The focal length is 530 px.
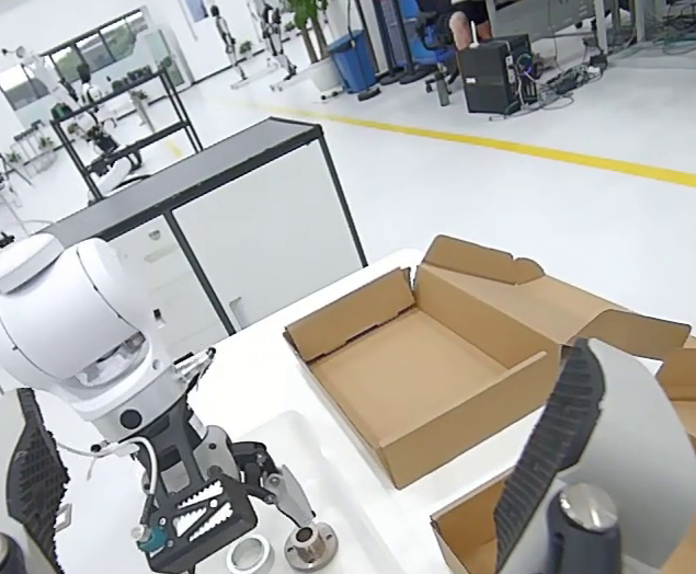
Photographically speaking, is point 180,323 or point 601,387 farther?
point 180,323

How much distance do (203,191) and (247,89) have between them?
558.7 cm

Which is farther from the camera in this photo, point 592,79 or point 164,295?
point 592,79

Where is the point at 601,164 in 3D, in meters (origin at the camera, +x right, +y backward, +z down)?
(1.229, -2.733, -0.596)

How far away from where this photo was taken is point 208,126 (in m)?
5.272

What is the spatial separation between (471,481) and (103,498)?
510 mm

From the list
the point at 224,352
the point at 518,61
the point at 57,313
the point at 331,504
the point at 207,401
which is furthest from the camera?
the point at 518,61

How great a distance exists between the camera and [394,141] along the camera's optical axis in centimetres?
422.4

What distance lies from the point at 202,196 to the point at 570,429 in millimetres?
1069

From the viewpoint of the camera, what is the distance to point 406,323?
81.1 centimetres

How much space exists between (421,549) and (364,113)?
5.077m

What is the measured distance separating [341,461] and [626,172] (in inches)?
97.60

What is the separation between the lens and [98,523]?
2.124 ft

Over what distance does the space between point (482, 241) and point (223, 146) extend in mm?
1518

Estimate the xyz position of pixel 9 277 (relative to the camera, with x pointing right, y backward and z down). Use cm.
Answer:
(-22.3, -33.2, -0.7)

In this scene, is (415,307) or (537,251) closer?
(415,307)

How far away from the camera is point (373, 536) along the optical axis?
502 mm

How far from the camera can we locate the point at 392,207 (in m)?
3.167

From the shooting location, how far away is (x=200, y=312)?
116.4 cm

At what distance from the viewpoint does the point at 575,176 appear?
2.713 metres

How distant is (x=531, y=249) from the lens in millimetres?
2309

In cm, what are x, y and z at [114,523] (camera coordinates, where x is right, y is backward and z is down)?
(-31.1, -63.6, 30.8)

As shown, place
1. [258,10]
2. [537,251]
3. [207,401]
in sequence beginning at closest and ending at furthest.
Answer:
[207,401]
[537,251]
[258,10]
